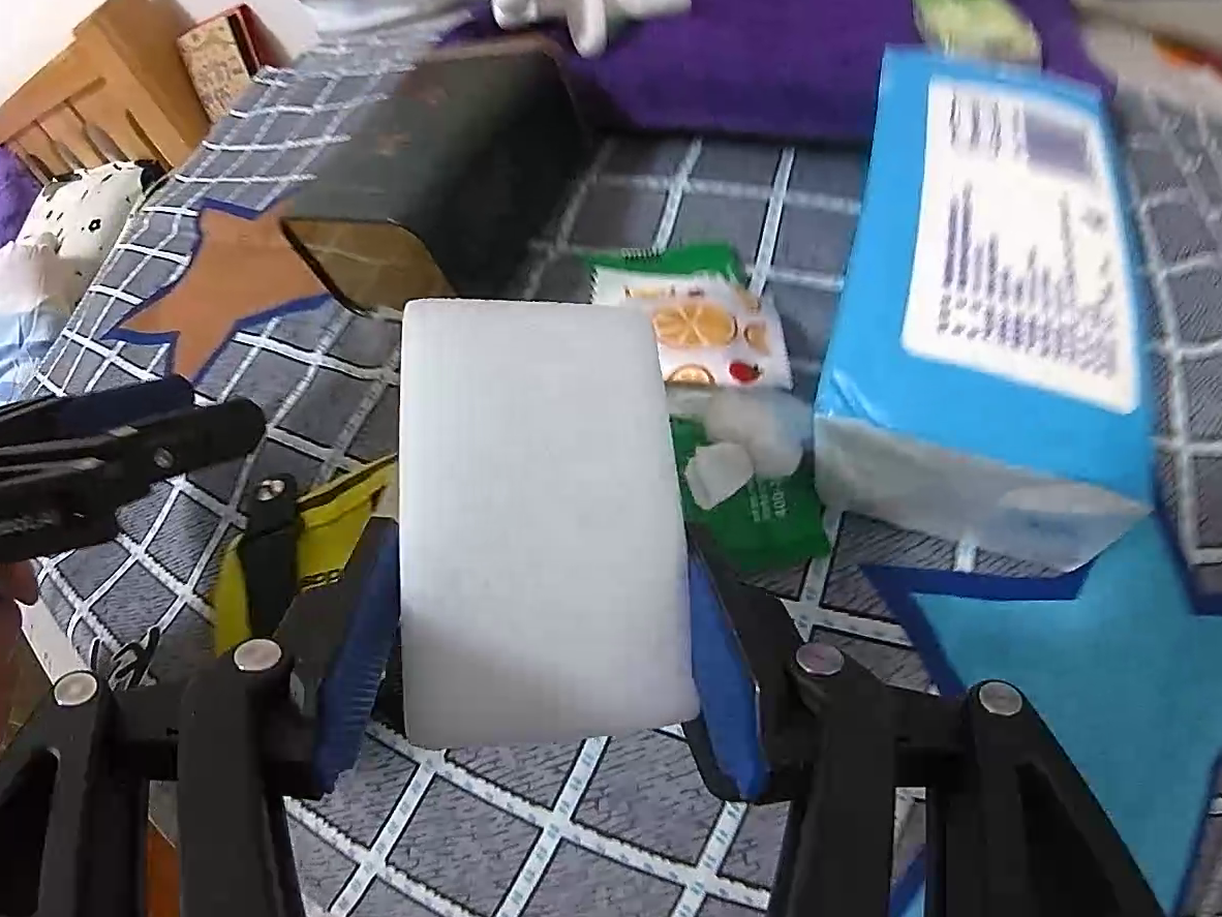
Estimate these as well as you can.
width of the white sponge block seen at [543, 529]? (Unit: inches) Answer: About 1.9 inches.
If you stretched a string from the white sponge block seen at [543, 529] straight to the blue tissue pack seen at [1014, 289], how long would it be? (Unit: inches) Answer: roughly 4.9 inches
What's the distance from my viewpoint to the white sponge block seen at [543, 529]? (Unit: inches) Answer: The white sponge block seen at [543, 529] sits about 4.0 inches away.
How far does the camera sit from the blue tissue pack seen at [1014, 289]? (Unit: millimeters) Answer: 122 millimeters, roughly.
